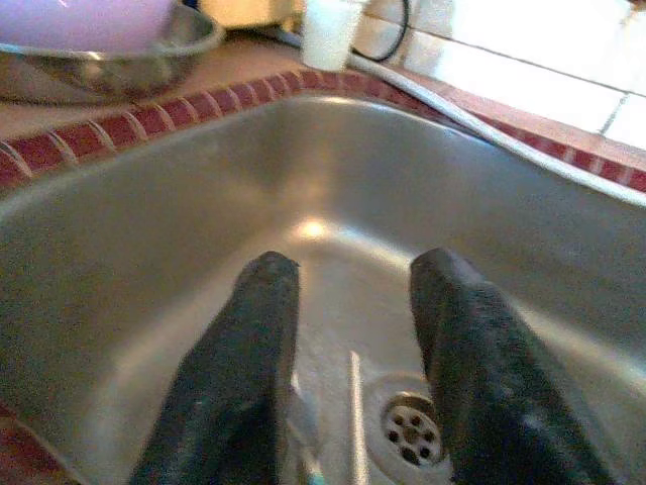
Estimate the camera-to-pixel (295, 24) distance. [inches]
15.6 inches.
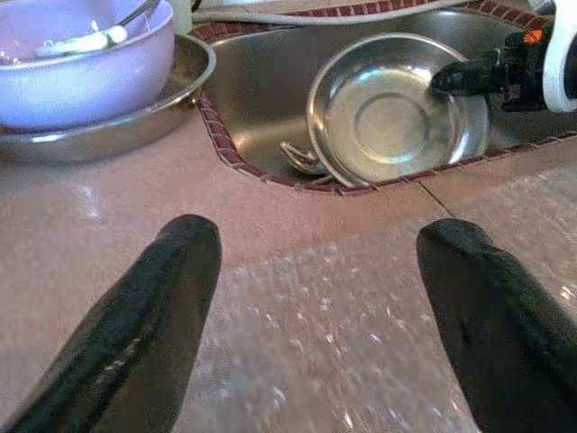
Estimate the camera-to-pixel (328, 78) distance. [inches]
13.8 inches.
